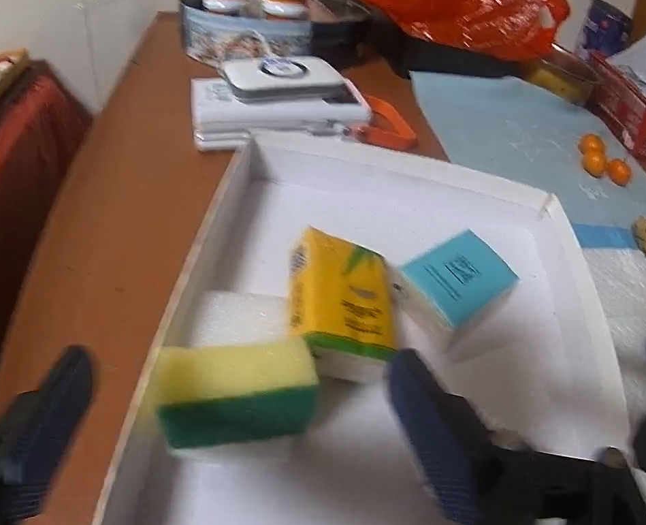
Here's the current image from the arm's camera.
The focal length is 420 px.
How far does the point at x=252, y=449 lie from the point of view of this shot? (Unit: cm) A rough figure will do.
Approx. 17 cm
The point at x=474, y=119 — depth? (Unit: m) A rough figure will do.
Approx. 0.45 m
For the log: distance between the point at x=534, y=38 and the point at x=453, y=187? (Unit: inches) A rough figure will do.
Approx. 13 in
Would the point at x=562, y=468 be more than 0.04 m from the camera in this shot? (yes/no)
Yes
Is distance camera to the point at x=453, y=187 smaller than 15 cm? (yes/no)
No
